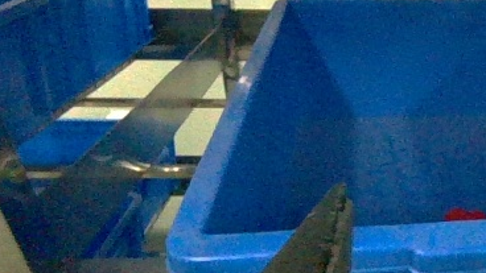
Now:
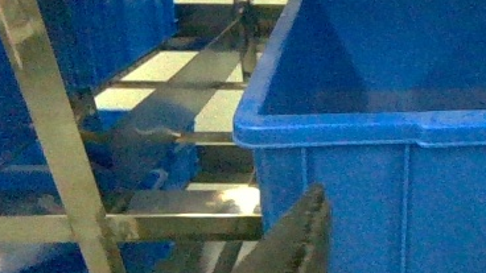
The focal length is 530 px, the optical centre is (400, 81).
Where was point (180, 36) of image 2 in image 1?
[155, 44]
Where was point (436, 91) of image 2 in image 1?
[433, 118]
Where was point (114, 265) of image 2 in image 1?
out of view
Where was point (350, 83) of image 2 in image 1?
[337, 110]
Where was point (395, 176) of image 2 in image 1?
out of view
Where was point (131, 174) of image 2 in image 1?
[79, 235]
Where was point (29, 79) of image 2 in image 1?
out of view
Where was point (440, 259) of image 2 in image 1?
out of view
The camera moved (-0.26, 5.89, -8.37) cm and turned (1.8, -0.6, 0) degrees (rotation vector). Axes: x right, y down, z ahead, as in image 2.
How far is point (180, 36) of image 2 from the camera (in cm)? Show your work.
In image 1: (155, 44)
Lens distortion: small
With the camera's turn undone = (155, 44) rotated by (-1.8, 0.6, 0) degrees = (162, 61)
Disparity in y = 61 − 36 = 25 px
Pixels from centre = 61 − 81 = -20 px
Depth = (focal length × move down − pixels from centre × move ahead) / disparity = (530 × 5.89 − (-20) × (-8.37)) / 25 = (3121.7 − 167.4) / 25 = 2954.3 / 25 = 118.2 cm
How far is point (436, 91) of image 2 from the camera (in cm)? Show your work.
In image 1: (433, 118)
Lens distortion: small
With the camera's turn undone = (433, 118) rotated by (-1.8, 0.6, 0) degrees = (439, 135)
Disparity in y = 135 − 91 = 44 px
Pixels from centre = 135 − 81 = 54 px
Depth = (focal length × move down − pixels from centre × move ahead) / disparity = (530 × 5.89 − 54 × (-8.37)) / 44 = (3121.7 − (-451.98)) / 44 = 3573.68 / 44 = 81.2 cm
